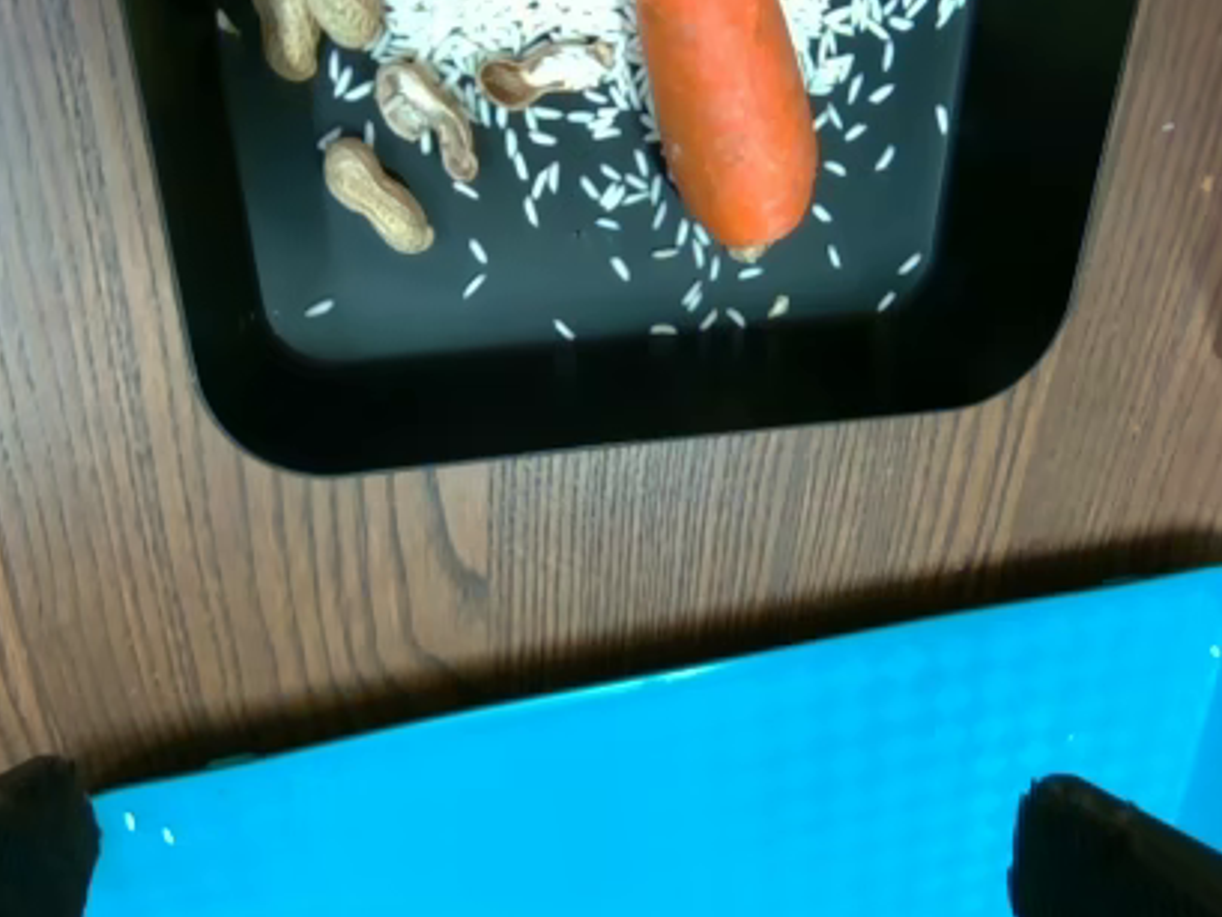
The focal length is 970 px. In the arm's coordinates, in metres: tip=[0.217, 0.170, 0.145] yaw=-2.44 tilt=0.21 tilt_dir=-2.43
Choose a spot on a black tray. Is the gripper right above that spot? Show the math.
Black tray: pixel (455, 389)
Going straight down, the gripper lands at: (418, 335)
Error right in the picture: about 0.007 m
Error up in the picture: about -0.011 m
Picture right, in the arm's axes = (cos(yaw), sin(yaw)) = (cos(-2.44), sin(-2.44)) = (-0.764, -0.645)
Picture up, in the arm's axes = (-sin(yaw), cos(yaw)) = (0.645, -0.764)
Move = error right * picture right + error up * picture up = 0.007 * (-0.764, -0.645) + (-0.011) * (0.645, -0.764) = (-0.012, 0.004) m
Target = tip + move = (0.217, 0.170) + (-0.012, 0.004) = (0.205, 0.174) m
Distance to move = sqrt((-0.012)^2 + 0.004^2) = 0.013 m
Lined up (within 0.02 m)? 0.013 < 0.02, so yes
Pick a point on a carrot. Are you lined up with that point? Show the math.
Carrot: pixel (721, 58)
Going straight down, the gripper lands at: (418, 335)
Error right in the picture: about 0.058 m
Error up in the picture: about 0.062 m
Picture right, in the arm's axes = (cos(yaw), sin(yaw)) = (cos(-2.44), sin(-2.44)) = (-0.764, -0.645)
Picture up, in the arm's axes = (-sin(yaw), cos(yaw)) = (0.645, -0.764)
Move = error right * picture right + error up * picture up = 0.058 * (-0.764, -0.645) + 0.062 * (0.645, -0.764) = (-0.004, -0.085) m
Target = tip + move = (0.217, 0.170) + (-0.004, -0.085) = (0.213, 0.085) m
Distance to move = sqrt((-0.004)^2 + (-0.085)^2) = 0.085 m
Lined up (within 0.02 m)? 0.085 >= 0.02, so no
